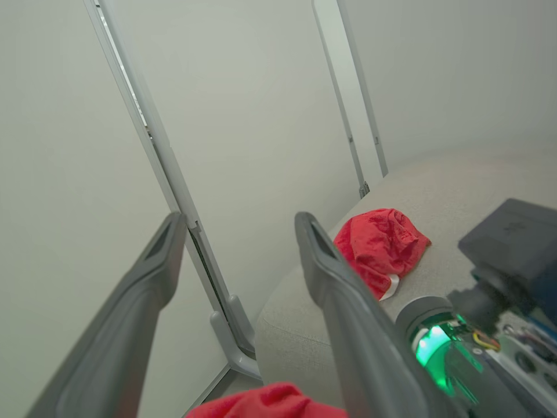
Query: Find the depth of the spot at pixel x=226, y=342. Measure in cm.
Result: 83.3
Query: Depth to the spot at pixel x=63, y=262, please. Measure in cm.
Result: 52.3
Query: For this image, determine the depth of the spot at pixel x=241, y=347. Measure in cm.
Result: 88.4
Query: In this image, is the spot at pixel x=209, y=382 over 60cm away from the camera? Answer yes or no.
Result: Yes.
